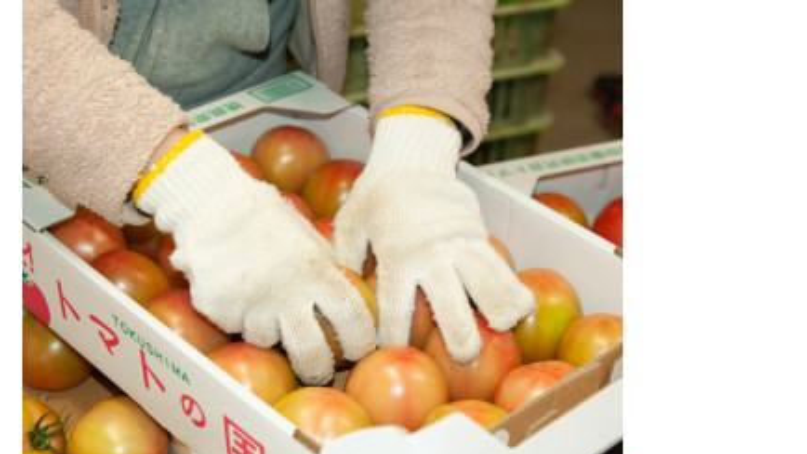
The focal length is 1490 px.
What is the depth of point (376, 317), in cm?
112.2
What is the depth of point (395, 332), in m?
1.11
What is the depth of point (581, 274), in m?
1.16
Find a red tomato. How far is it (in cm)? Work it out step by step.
Location: (396, 386)
Edge pixels: (348, 378), (447, 393)
Span in the image = sqrt((447 - 348)^2 + (393 - 378)^2) = 100 px
Actual span ≈ 7.1 cm
Distance = focal length * actual span / span in the image = 1490 * 7.1 / 100 = 105.8 cm
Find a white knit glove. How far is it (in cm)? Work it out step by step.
Location: (255, 261)
Edge pixels: (166, 164), (352, 360)
Span in the image = sqrt((352 - 166)^2 + (360 - 164)^2) = 270 px
Actual span ≈ 19.6 cm
Distance = focal length * actual span / span in the image = 1490 * 19.6 / 270 = 108.2 cm
